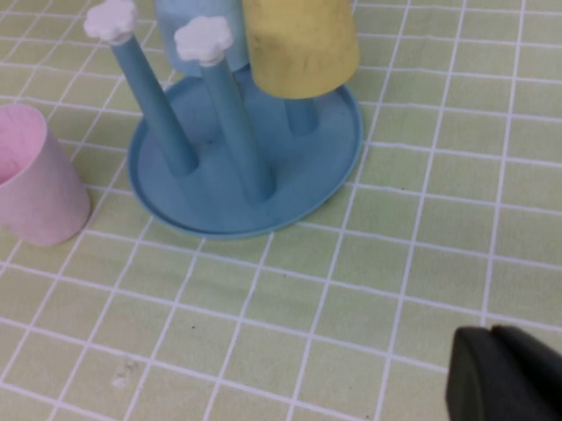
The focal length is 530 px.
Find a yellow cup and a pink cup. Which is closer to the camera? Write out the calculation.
Yellow cup: pixel (303, 46), depth: about 35.1 cm
Pink cup: pixel (46, 205), depth: about 40.5 cm
Compare the depths: 35.1 < 40.5
Answer: yellow cup
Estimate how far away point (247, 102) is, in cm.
47.5
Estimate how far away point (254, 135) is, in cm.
37.0
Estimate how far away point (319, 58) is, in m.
0.360
